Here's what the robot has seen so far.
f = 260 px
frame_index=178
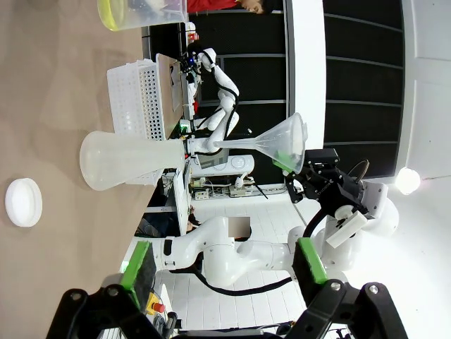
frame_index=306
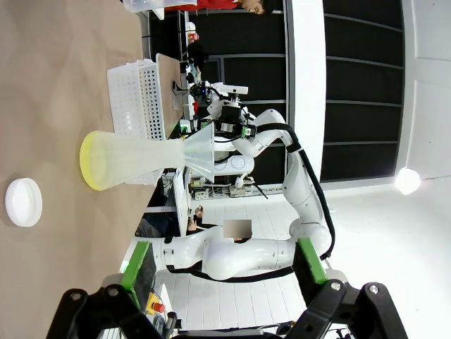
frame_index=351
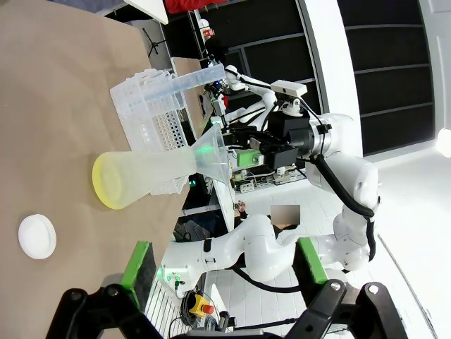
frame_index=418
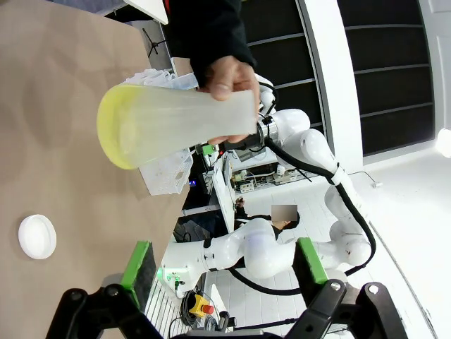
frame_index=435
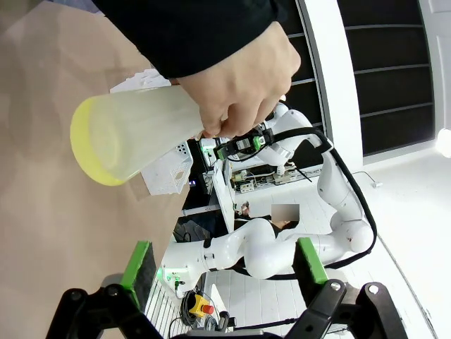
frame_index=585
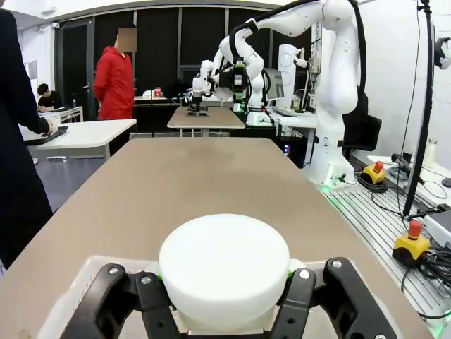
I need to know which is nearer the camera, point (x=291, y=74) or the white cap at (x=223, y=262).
the white cap at (x=223, y=262)

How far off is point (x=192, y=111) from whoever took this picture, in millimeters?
2340mm

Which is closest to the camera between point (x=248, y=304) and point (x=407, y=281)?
point (x=248, y=304)

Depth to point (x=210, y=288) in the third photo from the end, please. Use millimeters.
1140mm

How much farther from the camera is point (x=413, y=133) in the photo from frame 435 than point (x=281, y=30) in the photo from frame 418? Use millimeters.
578mm

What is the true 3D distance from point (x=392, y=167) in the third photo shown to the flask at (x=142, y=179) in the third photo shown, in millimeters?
5151mm

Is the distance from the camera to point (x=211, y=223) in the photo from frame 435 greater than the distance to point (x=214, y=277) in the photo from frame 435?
no

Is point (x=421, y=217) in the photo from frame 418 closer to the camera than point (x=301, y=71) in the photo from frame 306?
yes

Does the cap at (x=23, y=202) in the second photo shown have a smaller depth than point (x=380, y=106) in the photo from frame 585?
yes

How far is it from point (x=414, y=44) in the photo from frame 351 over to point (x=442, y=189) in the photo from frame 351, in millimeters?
2850mm

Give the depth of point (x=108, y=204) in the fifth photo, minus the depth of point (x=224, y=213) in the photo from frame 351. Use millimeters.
-1620mm

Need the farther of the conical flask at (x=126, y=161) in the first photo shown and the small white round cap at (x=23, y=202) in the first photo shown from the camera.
the conical flask

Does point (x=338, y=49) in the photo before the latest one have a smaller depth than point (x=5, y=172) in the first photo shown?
no

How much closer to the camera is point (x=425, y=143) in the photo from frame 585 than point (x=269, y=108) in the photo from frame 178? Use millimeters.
3919mm

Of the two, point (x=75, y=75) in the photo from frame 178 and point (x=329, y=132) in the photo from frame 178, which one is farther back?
point (x=329, y=132) in the photo from frame 178

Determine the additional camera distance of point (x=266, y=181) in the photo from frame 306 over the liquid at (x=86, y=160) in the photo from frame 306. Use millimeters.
4775mm

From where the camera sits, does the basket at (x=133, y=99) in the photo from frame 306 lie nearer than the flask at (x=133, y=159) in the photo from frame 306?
no

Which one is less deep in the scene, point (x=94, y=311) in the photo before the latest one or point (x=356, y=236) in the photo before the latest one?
point (x=94, y=311) in the photo before the latest one

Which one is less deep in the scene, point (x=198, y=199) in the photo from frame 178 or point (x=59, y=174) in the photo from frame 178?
point (x=59, y=174) in the photo from frame 178

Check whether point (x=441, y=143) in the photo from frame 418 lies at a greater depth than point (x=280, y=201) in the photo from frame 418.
no

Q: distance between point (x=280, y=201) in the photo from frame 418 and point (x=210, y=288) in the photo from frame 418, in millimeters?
3519mm

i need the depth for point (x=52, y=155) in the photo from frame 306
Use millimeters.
286mm

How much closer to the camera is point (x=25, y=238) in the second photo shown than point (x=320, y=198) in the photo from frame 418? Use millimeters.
4053mm

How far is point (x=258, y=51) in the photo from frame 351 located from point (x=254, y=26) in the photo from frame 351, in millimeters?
438mm

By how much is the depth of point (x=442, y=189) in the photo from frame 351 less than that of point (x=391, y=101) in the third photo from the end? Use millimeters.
866mm

